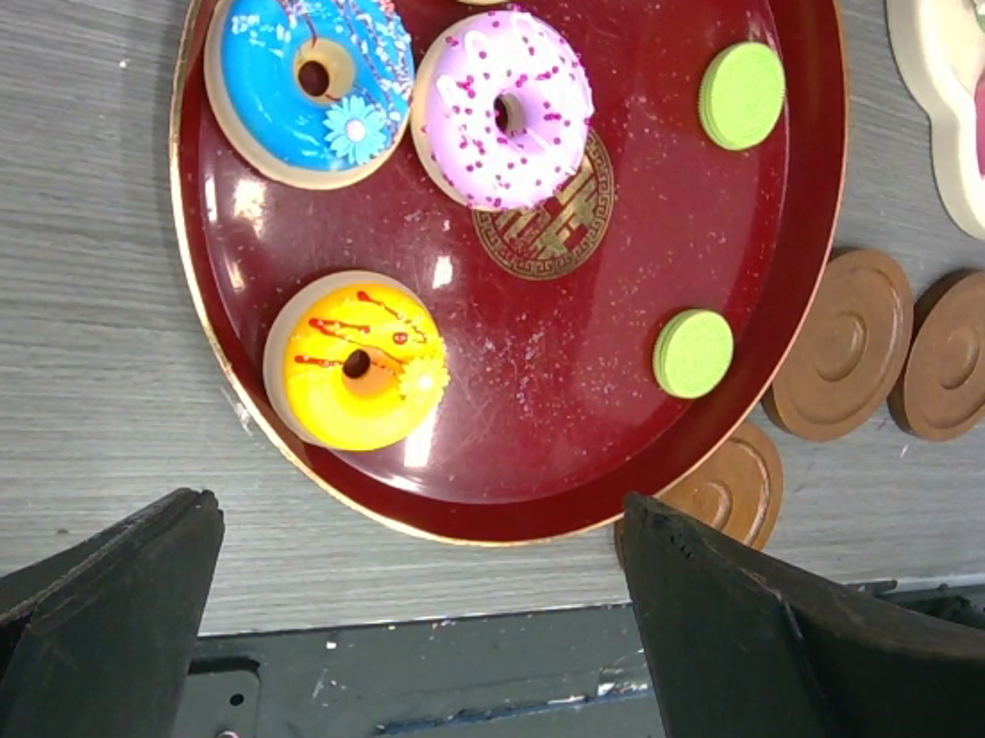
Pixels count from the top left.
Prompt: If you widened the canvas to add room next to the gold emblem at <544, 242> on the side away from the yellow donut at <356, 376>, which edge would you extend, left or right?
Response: Right.

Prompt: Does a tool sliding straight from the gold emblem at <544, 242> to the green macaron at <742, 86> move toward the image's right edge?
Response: Yes.

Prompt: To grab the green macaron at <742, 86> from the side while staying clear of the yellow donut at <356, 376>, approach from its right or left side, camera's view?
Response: Right.

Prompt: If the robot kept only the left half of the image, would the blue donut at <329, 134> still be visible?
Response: Yes.

